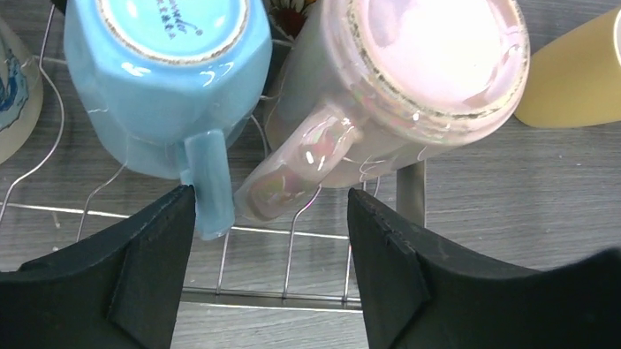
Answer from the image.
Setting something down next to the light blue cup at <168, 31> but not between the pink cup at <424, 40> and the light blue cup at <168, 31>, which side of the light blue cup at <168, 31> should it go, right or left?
left

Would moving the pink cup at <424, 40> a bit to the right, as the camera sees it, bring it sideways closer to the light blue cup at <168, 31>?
no

